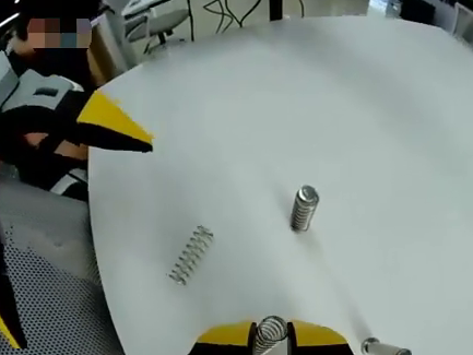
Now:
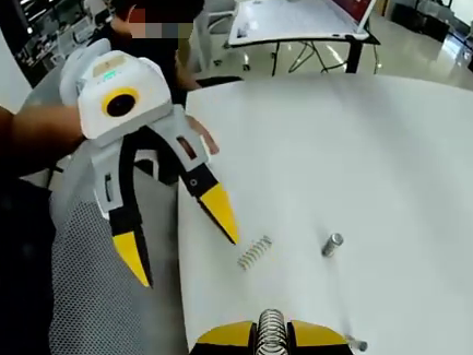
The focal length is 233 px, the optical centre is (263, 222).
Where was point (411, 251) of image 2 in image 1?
[413, 192]
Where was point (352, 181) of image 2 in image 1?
[307, 122]
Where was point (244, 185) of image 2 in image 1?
[162, 165]
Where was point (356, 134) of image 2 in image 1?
[297, 72]
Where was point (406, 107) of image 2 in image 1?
[349, 40]
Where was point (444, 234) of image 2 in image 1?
[443, 162]
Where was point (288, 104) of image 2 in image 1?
[207, 62]
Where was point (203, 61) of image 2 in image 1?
hidden
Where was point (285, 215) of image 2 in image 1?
[224, 187]
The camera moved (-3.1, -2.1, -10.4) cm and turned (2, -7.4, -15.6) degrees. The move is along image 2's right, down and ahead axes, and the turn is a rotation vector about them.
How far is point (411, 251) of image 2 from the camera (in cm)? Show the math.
In image 1: (413, 192)
Lens distortion: too large to triangulate
Depth by eye ≈ 28.9 cm
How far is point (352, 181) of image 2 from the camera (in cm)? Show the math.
In image 1: (307, 122)
Lens distortion: too large to triangulate
Depth by eye ≈ 34.1 cm
